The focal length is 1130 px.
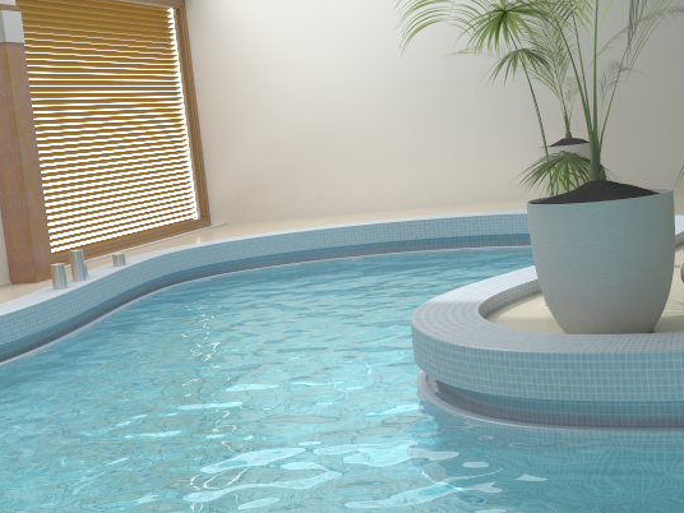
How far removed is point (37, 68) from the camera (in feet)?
38.8

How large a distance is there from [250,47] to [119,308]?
5.75 meters

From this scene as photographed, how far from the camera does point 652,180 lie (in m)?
13.3

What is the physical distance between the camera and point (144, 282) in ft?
35.1

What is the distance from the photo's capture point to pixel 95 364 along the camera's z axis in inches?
288

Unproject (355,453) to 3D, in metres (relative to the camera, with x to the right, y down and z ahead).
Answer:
(0.05, 0.82, 4.72)

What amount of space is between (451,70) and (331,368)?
316 inches

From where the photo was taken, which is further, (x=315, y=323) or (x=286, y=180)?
(x=286, y=180)

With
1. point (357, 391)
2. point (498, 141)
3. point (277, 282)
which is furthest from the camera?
point (498, 141)

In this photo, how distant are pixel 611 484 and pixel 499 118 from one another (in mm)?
10030

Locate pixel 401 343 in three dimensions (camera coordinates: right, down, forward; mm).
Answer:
(361, 537, 6978)

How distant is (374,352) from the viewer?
22.3 feet

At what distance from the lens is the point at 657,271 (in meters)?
5.13

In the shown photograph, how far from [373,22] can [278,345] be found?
24.9 feet

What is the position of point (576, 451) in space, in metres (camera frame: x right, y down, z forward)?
(0.91, 0.76, 4.47)

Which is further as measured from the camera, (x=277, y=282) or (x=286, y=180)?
(x=286, y=180)

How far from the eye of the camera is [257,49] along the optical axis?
14.6m

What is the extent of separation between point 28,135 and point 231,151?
4817mm

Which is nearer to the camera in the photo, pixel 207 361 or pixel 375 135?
pixel 207 361

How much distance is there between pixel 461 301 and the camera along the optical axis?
6.23 meters

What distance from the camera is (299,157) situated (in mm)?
14582

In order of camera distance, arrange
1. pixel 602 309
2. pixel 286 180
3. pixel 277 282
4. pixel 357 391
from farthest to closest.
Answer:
pixel 286 180, pixel 277 282, pixel 357 391, pixel 602 309

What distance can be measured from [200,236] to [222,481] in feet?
30.0
